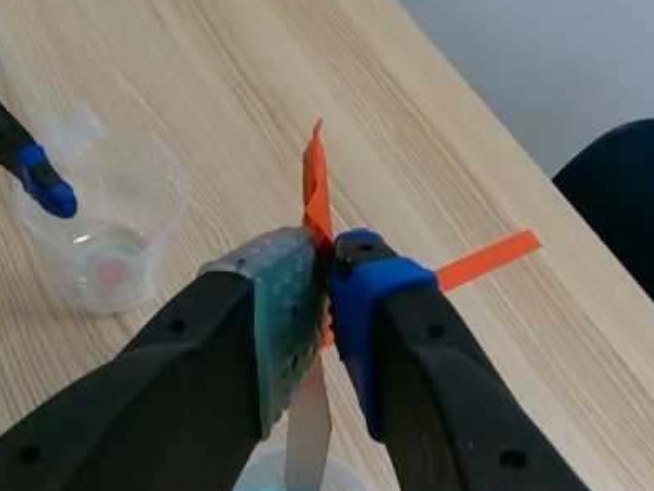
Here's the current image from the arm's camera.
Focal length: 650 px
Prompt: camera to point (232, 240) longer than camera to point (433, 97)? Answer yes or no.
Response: no

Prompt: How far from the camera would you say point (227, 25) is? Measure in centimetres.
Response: 62.0cm

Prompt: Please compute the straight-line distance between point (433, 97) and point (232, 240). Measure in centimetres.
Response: 26.6cm

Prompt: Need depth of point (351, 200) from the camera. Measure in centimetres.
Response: 53.6cm

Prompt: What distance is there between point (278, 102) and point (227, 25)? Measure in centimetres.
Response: 10.3cm

